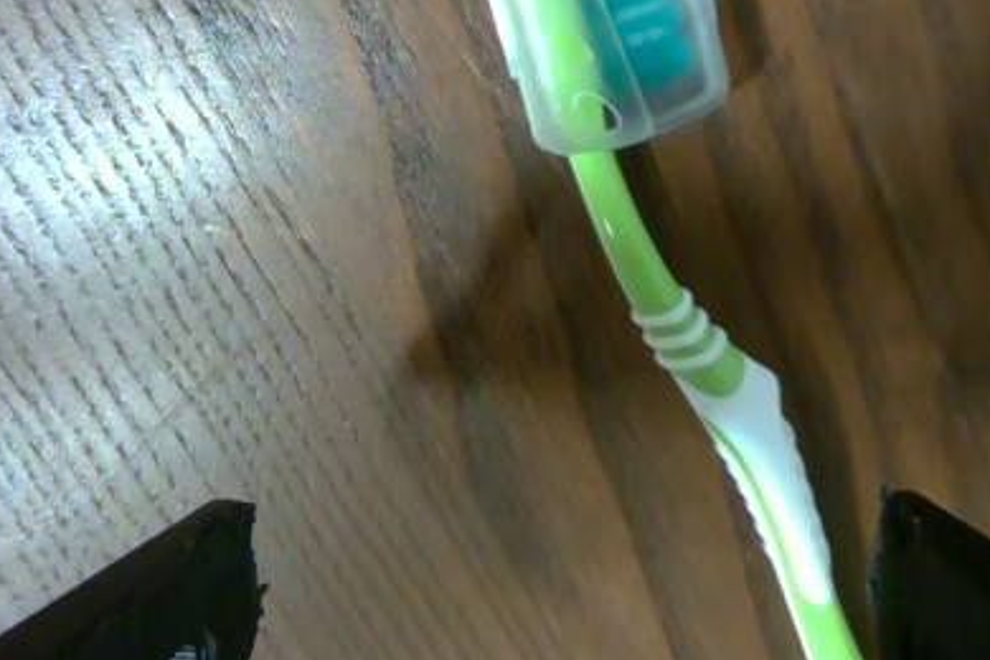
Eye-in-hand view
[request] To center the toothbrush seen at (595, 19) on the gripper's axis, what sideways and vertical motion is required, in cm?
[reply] right: 1 cm; up: 6 cm
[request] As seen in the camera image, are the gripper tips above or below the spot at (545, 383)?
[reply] below
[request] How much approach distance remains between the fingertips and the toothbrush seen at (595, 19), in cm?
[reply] 2 cm
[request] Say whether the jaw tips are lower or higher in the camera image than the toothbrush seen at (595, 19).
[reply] lower
